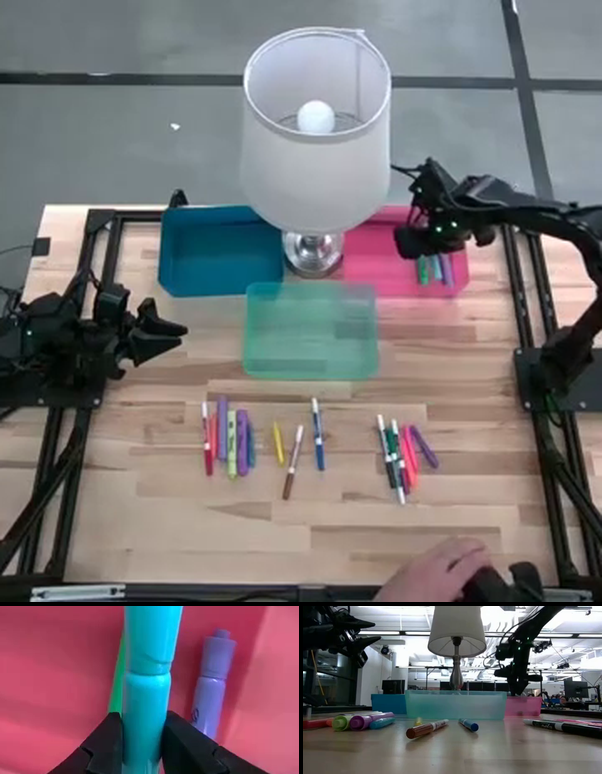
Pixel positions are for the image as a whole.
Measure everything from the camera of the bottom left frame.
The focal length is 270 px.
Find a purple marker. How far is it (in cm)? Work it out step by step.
Location: (213, 684)
Edge pixels: (197, 680), (226, 686)
Size in pixels = √((226 − 197)² + (686 − 680)²) = 30 px
True size ≈ 1.7 cm
Distance = focal length × true size ÷ size in pixels = 270 × 1.7 ÷ 30 = 15.3 cm
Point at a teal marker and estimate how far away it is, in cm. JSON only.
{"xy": [143, 669], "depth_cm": 8.3}
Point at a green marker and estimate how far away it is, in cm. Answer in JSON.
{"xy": [116, 689], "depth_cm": 16.6}
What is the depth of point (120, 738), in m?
0.083
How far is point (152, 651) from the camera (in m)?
0.080
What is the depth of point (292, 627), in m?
0.163
